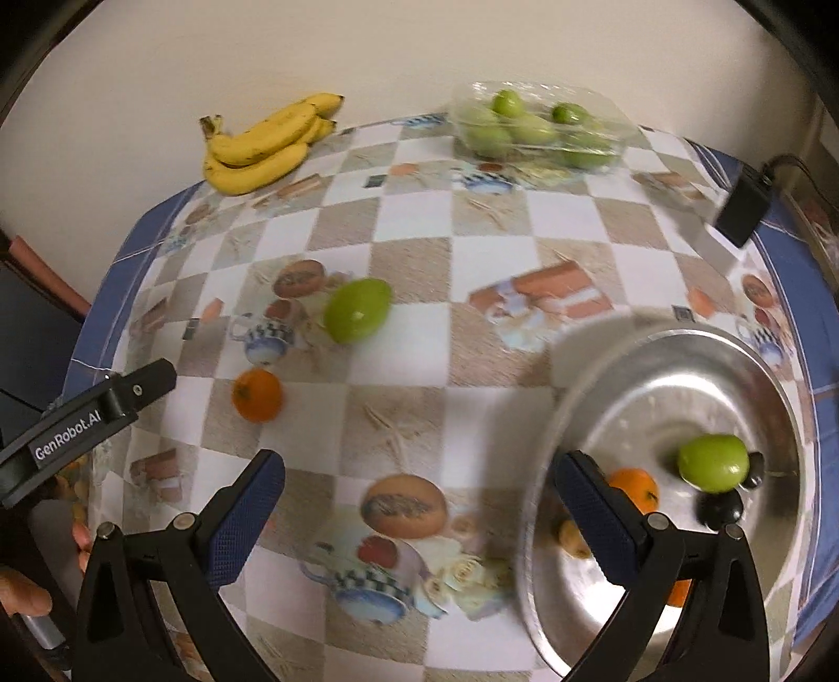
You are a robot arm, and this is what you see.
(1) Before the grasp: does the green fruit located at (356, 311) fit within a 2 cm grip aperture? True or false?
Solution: False.
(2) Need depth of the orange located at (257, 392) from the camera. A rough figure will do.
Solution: 19 cm.
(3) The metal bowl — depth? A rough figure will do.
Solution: 17 cm.
